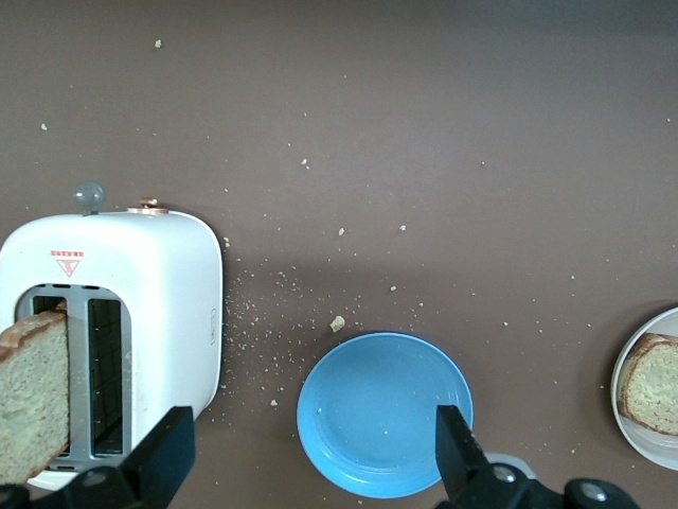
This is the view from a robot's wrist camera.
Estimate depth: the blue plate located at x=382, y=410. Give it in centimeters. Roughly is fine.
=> 48 centimeters.
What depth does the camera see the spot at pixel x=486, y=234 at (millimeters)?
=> 457 millimeters.
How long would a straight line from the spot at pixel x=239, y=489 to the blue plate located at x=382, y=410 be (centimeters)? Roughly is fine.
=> 20 centimeters.
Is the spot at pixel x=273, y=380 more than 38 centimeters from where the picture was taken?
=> Yes.
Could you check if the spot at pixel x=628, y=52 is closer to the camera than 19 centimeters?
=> No.
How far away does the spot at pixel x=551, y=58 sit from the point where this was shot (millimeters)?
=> 433 millimeters.
